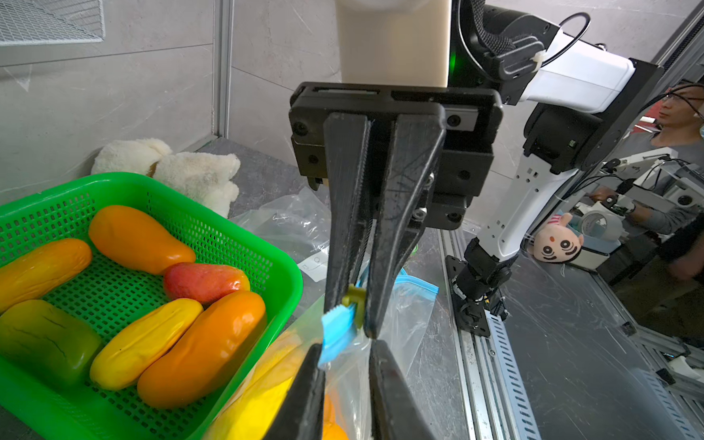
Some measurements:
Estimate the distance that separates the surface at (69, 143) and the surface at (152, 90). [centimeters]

Roughly 19.4 centimeters.

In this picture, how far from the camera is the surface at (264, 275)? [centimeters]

I'd estimate 41.6 centimeters.

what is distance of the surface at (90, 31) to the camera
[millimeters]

I'd say 311 millimeters.

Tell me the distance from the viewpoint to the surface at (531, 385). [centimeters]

Maybe 49.3 centimeters.

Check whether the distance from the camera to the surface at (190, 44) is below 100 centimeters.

Yes

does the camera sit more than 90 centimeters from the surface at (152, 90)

No

